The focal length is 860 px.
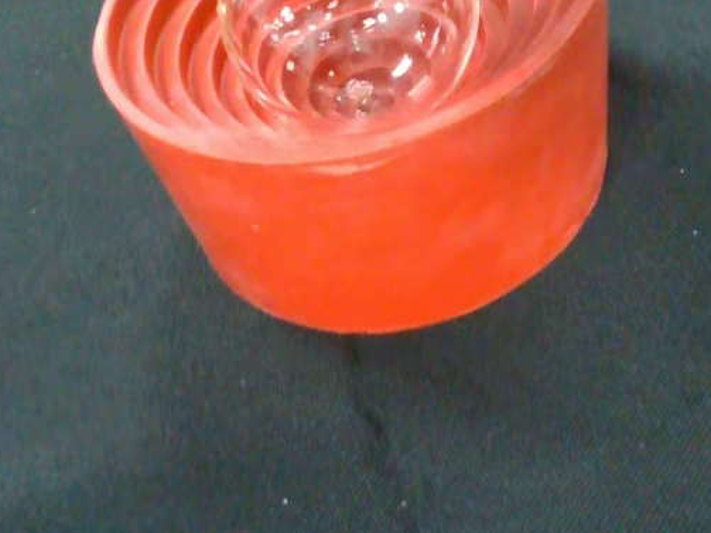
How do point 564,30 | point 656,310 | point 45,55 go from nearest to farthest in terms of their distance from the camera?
point 564,30 → point 656,310 → point 45,55

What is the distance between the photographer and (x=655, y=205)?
173 millimetres

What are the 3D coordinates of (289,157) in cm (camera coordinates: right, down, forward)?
(-1.0, -1.7, 13.3)

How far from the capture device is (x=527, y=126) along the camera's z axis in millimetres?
141

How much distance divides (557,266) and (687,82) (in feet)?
0.186

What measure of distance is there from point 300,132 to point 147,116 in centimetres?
3.0

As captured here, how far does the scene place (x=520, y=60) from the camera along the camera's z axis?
14.1 centimetres

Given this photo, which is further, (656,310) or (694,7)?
(694,7)

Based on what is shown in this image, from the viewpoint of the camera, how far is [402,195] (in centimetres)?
13.9

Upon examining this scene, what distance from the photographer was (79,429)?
173mm

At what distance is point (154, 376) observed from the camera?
0.579 ft

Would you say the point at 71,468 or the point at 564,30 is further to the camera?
the point at 71,468

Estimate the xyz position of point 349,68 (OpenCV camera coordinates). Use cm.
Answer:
(-0.1, -3.8, 16.3)

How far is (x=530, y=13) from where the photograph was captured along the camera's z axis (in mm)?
156

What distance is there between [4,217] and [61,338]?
46mm

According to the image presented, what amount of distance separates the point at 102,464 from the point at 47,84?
4.93 inches

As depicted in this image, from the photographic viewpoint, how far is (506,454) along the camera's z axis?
0.491 ft

